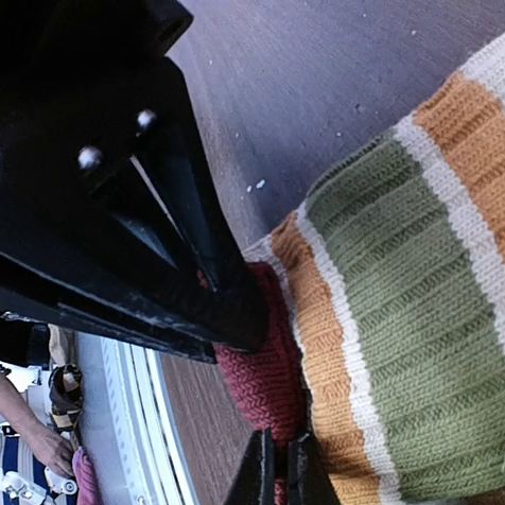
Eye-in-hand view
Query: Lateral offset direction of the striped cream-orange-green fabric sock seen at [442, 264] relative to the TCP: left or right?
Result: right
